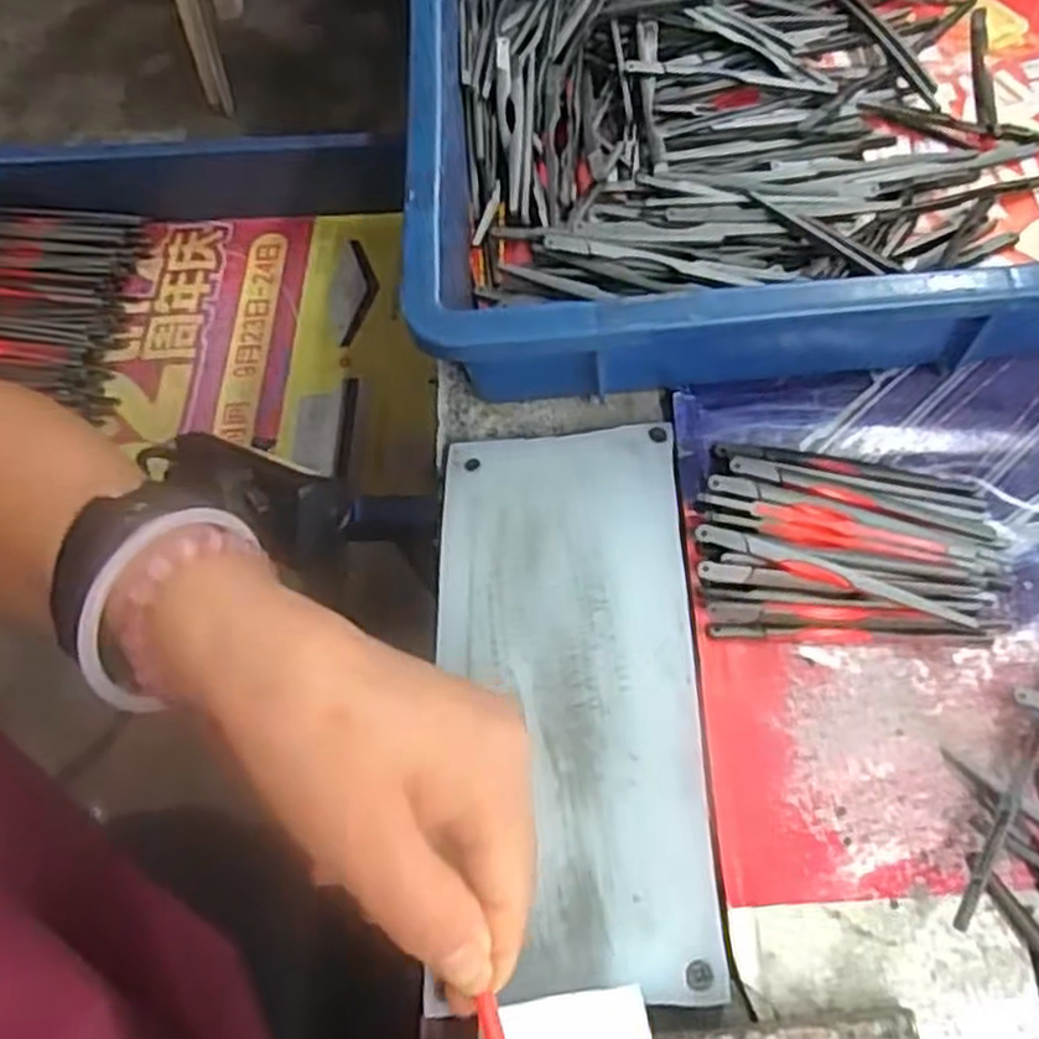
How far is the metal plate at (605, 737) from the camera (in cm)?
32.5
